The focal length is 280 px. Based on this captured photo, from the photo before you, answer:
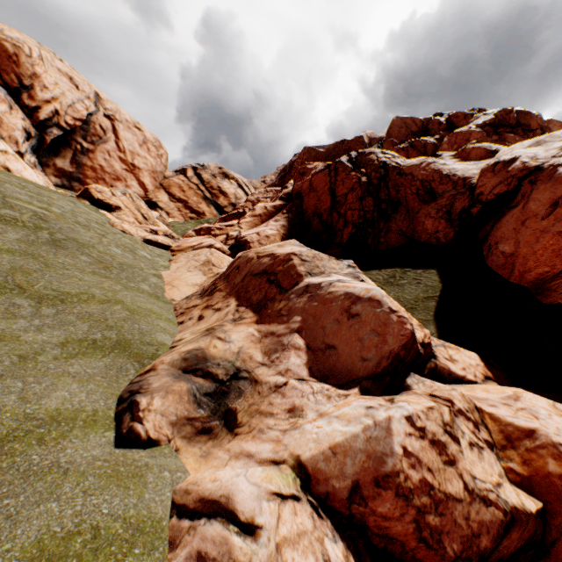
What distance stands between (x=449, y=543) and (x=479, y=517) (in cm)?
113

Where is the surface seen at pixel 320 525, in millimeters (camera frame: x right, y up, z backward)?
(818, -5116, -5879)

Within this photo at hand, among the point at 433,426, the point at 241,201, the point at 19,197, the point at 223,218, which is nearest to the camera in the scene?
the point at 433,426

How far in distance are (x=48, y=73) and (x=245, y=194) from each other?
32.3m

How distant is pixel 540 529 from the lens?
7.61 meters

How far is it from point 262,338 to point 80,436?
237 inches

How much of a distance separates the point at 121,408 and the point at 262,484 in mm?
4380

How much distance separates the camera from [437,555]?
6090 millimetres

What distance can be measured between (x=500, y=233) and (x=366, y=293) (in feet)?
55.4

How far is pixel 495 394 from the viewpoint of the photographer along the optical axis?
34.7 ft

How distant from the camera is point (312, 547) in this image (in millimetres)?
5512

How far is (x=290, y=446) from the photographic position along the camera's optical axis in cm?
718

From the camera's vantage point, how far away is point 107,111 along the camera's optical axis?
40.3 metres

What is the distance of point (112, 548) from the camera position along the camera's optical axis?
16.4 ft

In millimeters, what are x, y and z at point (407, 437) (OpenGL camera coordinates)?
(3037, -3752, -6727)

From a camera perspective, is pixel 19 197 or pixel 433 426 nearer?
pixel 433 426

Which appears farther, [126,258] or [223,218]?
[223,218]

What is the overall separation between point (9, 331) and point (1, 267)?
4110mm

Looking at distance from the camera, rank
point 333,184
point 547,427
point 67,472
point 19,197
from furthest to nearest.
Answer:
point 333,184 → point 19,197 → point 547,427 → point 67,472

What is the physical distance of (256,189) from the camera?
66.2 meters

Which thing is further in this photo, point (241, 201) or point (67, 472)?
point (241, 201)

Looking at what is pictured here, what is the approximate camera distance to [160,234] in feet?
92.3

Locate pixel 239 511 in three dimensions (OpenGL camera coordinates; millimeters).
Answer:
(-834, -4608, -5617)
